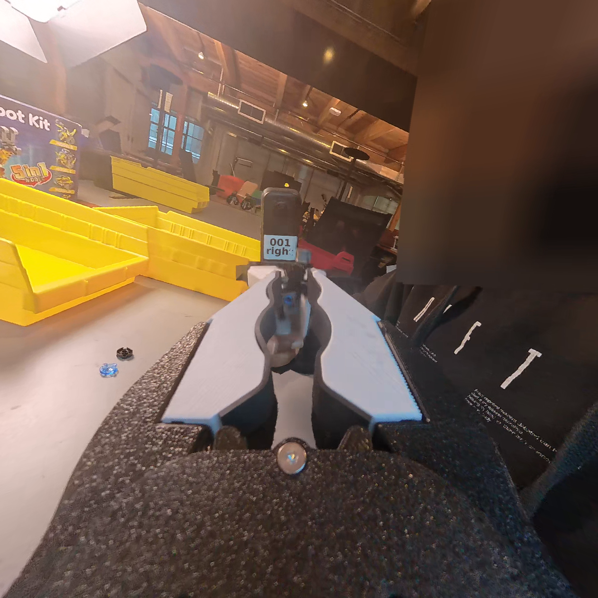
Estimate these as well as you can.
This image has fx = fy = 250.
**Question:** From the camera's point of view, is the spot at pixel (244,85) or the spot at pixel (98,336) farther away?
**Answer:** spot at pixel (244,85)

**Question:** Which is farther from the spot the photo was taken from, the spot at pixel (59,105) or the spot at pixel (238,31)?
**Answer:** spot at pixel (238,31)

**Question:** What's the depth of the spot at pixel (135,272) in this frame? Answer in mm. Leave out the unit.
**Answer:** 421

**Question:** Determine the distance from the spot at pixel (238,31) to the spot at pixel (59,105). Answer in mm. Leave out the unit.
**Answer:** 3865

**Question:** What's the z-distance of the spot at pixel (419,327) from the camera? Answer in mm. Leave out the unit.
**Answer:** 273

